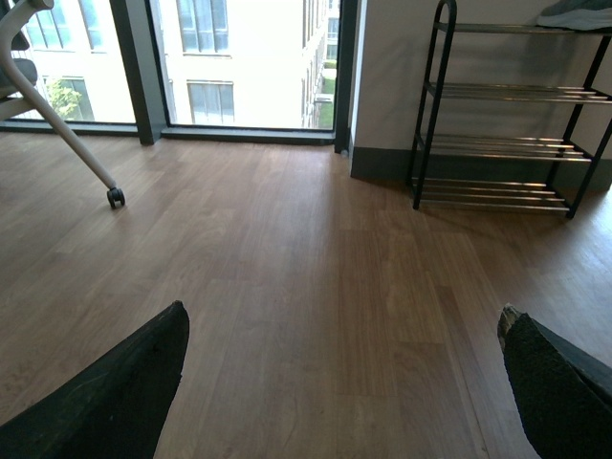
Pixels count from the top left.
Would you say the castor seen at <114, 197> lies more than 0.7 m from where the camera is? Yep.
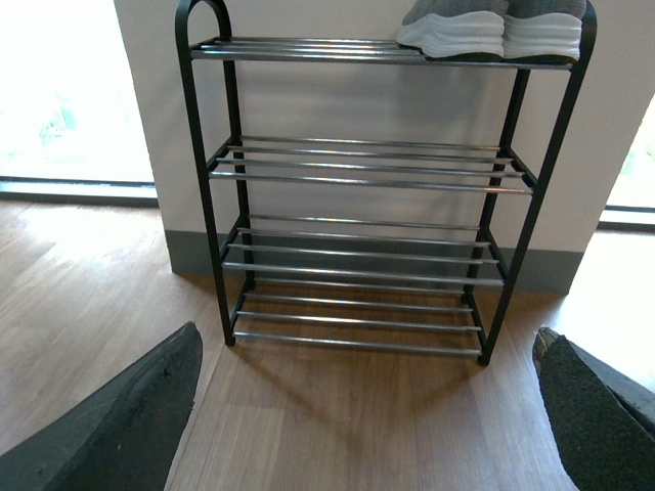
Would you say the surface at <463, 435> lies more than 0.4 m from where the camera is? Yep.
